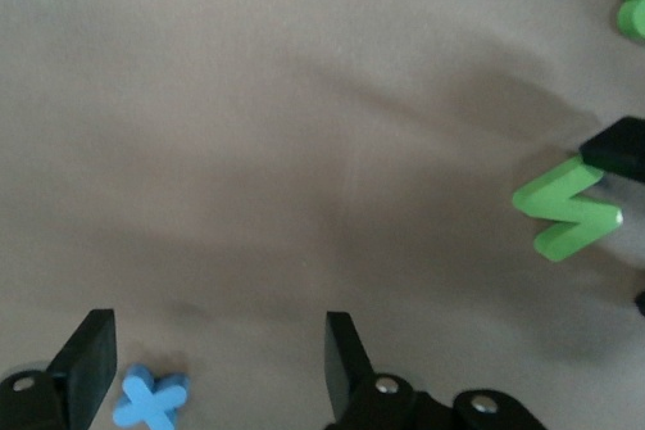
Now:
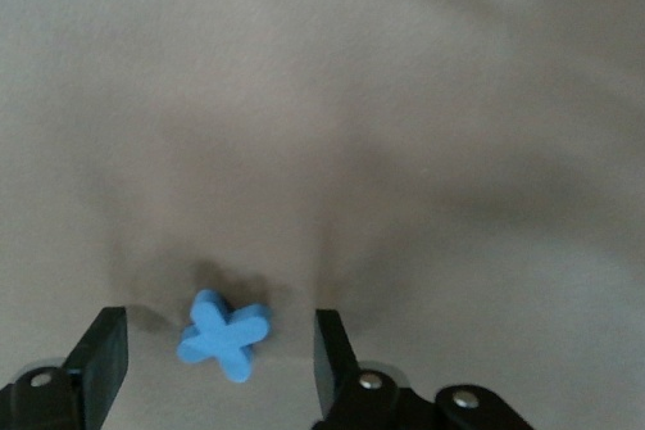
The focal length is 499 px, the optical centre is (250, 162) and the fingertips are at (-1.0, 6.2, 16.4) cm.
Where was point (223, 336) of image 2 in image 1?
[151, 403]
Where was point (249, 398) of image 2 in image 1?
out of view
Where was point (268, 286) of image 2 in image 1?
[187, 359]
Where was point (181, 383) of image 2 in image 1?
out of view
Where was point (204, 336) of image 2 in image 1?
[135, 404]
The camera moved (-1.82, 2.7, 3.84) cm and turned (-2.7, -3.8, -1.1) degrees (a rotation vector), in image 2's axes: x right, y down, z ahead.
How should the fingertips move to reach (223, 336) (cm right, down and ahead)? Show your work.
In image 1: (151, 403)
Lens distortion: small
Corrected for the turn = (151, 403) rotated by (2.7, 3.8, 1.1) degrees = (182, 371)
Disparity in x = 182 - 223 = -41 px
Pixels from centre = 182 - 250 = -68 px
Depth = (focal length · move right - pixels from centre · move ahead) / disparity = (499 · (-1.82) - (-68) · 3.84) / (-41) = (-908.18 - (-261.12)) / (-41) = -647.06 / (-41) = 15.8 cm
Right of the camera = (x - centre x) · depth / focal length = (223 - 250) · 15.8 / 499 = -0.9 cm
Down from the camera = (y - centre y) · depth / focal length = (336 - 162) · 15.8 / 499 = 5.5 cm
From the fingertips = (right, down, depth) - fingertips = (-0.9, 5.5, 15.8) - (-1.0, 6.2, 16.4) = (0.1, -0.7, -0.6) cm
Between the fingers? yes
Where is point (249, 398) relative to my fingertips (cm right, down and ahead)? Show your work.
In image 1: out of view, so can't triangulate
Depth by eye ≈ 16.3 cm
Right of the camera = (x - centre x) · depth / focal length = (249 - 250) · 16.3 / 499 = 0.0 cm
Down from the camera = (y - centre y) · depth / focal length = (398 - 162) · 16.3 / 499 = 7.7 cm
From the fingertips = (right, down, depth) - fingertips = (0.0, 7.7, 16.3) - (-1.0, 6.2, 16.4) = (1.0, 1.5, -0.1) cm
Between the fingers? maybe
